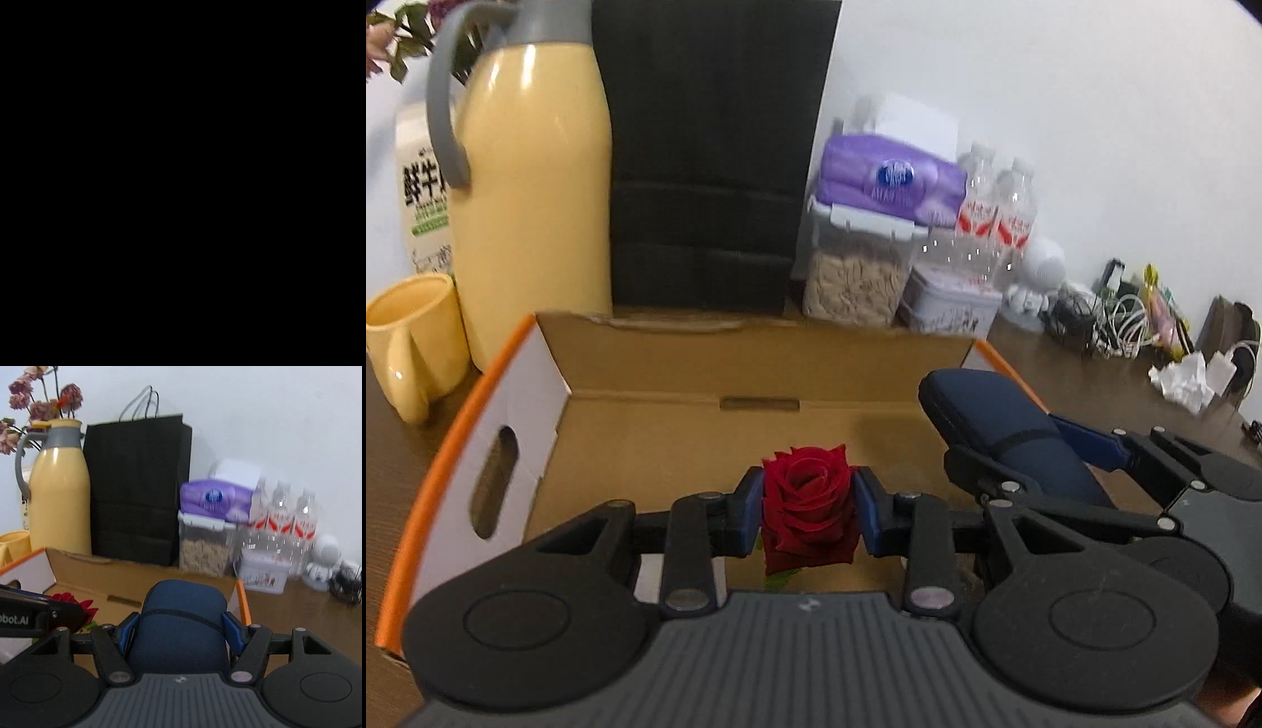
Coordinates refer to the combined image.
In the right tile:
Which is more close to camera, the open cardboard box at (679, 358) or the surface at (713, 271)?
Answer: The open cardboard box at (679, 358), it seems.
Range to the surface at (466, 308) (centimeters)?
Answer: The depth is 23.5 cm.
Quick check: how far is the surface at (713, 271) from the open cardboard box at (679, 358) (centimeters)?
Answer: Estimated: 15.7 cm.
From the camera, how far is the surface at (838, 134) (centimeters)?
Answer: Its depth is about 43.0 cm.
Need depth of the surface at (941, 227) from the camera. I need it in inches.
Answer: Maybe 14.5 in.
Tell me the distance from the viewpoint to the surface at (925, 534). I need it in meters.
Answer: The depth is 0.082 m.
